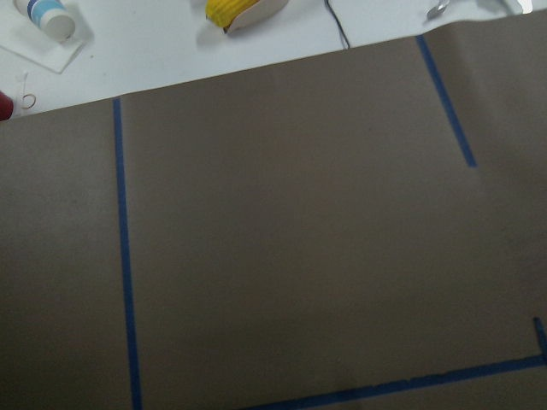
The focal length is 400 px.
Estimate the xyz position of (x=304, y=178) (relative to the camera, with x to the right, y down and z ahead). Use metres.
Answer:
(0.035, -0.034, 0.455)

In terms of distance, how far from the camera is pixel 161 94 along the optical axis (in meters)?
0.512

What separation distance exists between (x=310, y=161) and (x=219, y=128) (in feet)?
0.395

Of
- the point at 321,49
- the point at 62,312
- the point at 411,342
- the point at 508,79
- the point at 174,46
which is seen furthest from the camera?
the point at 174,46

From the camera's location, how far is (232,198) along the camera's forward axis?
456 mm

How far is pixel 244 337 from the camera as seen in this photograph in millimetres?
406

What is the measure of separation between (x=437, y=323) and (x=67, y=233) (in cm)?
41.7

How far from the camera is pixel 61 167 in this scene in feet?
1.615

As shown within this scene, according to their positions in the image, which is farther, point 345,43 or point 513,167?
point 345,43

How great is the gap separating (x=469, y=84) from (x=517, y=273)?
8.92 inches

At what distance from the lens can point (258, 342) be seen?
0.403m

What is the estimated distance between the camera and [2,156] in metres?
0.506

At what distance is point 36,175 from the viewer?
49.2 centimetres

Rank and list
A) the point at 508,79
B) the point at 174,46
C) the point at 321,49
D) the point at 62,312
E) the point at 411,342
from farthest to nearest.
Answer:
the point at 174,46 > the point at 321,49 > the point at 508,79 > the point at 62,312 > the point at 411,342

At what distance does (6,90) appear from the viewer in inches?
26.39

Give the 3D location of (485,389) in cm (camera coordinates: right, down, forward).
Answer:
(19.7, 17.0, 36.9)

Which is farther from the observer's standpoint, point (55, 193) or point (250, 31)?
point (250, 31)

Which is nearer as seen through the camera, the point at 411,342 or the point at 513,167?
the point at 411,342

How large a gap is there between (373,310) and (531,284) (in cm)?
15.8

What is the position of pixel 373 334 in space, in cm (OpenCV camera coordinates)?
(9.8, 12.6, 39.5)

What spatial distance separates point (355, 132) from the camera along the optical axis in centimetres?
46.7

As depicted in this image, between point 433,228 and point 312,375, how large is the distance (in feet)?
0.645

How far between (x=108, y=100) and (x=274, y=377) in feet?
1.301
